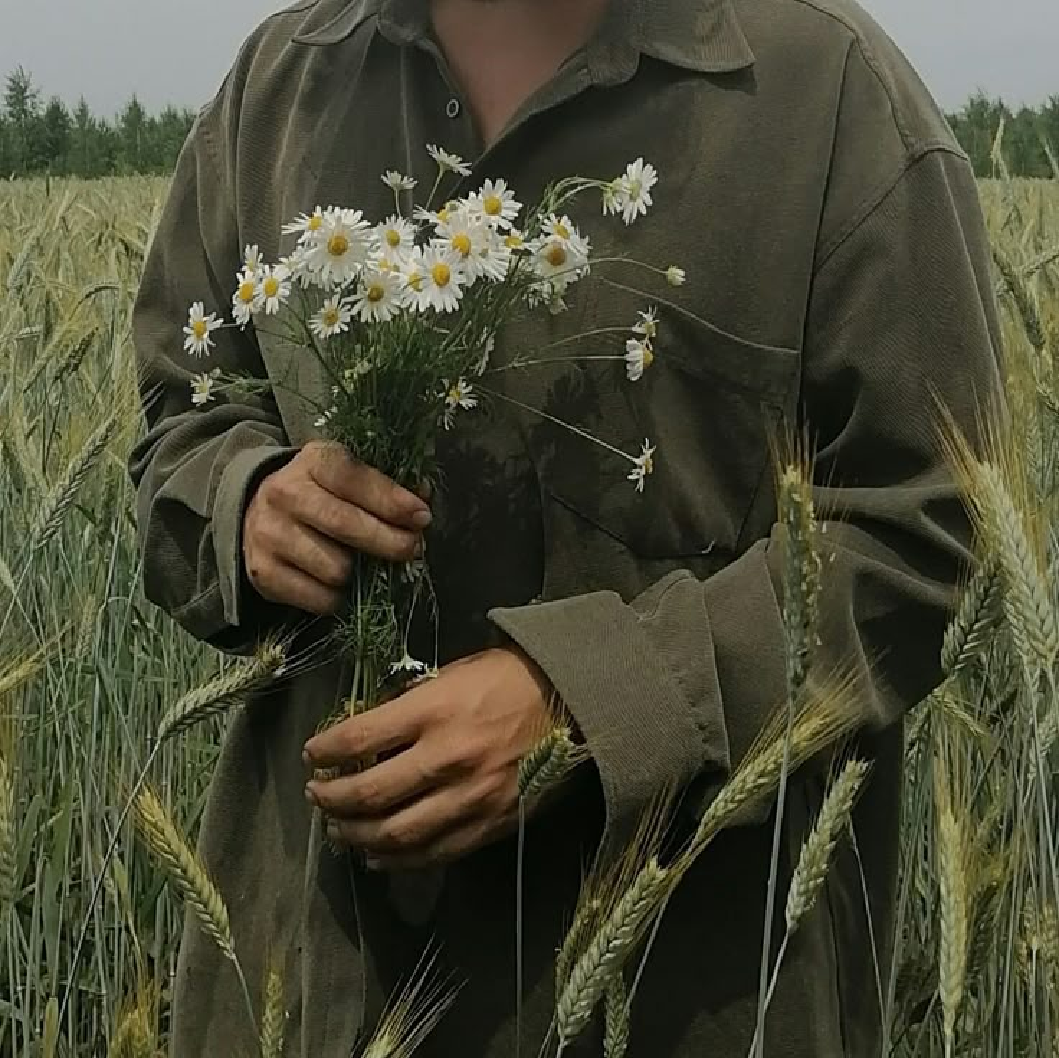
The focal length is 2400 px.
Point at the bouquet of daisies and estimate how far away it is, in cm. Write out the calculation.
Position in the image: (422, 341)
Edge pixels: (353, 704), (495, 182)
Apparent size = sqrt((495 - 353)^2 + (704 - 182)^2) = 541 px
Physical size ≈ 29.5 cm
Distance from the camera = focal length * physical size / apparent size = 2400 * 29.5 / 541 = 130.9 cm
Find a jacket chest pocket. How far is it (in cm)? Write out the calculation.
Position in the image: (685, 432)
Edge pixels: (550, 562), (754, 346)
Apparent size = sqrt((754 - 550)^2 + (562 - 346)^2) = 297 px
Physical size ≈ 17.8 cm
Distance from the camera = focal length * physical size / apparent size = 2400 * 17.8 / 297 = 143.8 cm
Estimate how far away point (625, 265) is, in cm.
142.9
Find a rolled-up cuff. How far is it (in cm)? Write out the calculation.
Position in the image: (613, 698)
Edge pixels: (561, 600), (665, 790)
Apparent size = sqrt((665 - 561)^2 + (790 - 600)^2) = 217 px
Physical size ≈ 11.9 cm
Distance from the camera = focal length * physical size / apparent size = 2400 * 11.9 / 217 = 131.6 cm
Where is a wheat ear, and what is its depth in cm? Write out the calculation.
Position in the image: (799, 573)
Edge pixels: (796, 700), (799, 461)
Apparent size = sqrt((799 - 796)^2 + (700 - 461)^2) = 239 px
Physical size ≈ 11.2 cm
Distance from the camera = focal length * physical size / apparent size = 2400 * 11.2 / 239 = 112.5 cm
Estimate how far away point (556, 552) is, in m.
1.438
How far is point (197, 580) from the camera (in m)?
1.528
